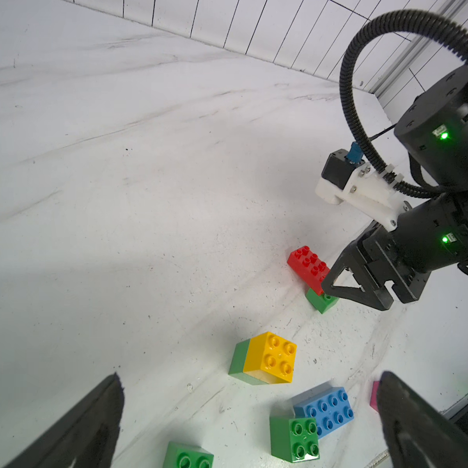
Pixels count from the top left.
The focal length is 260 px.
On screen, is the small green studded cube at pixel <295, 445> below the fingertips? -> Yep
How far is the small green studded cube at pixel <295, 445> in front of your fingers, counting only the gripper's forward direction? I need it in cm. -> 7.0 cm
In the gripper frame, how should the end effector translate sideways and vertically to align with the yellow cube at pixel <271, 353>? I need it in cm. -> 2.9 cm to the right, 10.1 cm down
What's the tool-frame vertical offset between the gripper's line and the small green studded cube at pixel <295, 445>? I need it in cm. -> 18.0 cm down
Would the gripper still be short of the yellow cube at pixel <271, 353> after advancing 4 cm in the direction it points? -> Yep
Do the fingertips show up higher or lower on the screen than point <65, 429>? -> Higher
